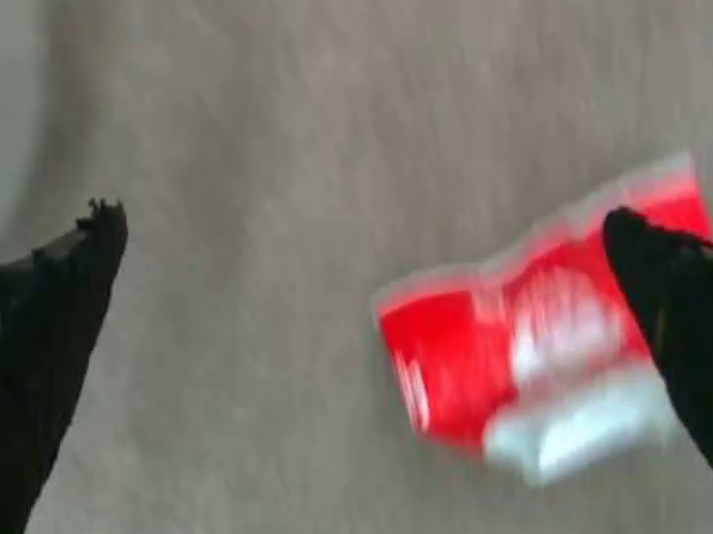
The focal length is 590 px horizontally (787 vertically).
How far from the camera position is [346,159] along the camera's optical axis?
34.5 cm

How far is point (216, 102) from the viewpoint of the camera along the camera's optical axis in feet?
1.20

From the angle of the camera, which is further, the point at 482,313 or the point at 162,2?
the point at 162,2

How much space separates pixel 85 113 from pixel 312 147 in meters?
0.16

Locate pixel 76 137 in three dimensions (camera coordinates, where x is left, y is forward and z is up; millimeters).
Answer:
(190, 380, 66)

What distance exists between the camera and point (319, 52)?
1.169 ft

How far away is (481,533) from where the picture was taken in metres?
0.31

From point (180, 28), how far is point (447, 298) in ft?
0.72

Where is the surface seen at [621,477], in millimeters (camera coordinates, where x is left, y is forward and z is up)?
(-131, 302, -78)

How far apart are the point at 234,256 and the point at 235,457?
0.09m

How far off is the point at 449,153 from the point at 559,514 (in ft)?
0.50

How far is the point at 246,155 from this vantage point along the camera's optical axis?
1.170 feet

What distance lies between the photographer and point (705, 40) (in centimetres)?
31.9

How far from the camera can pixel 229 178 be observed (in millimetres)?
357

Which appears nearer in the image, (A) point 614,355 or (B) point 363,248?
(A) point 614,355

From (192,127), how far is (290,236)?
8.7 centimetres

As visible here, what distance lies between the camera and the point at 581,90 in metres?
0.33

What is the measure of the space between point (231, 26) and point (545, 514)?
0.28m

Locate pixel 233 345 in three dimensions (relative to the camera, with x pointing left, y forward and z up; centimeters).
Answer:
(7.4, 34.4, -3.5)

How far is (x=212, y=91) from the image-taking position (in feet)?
1.20
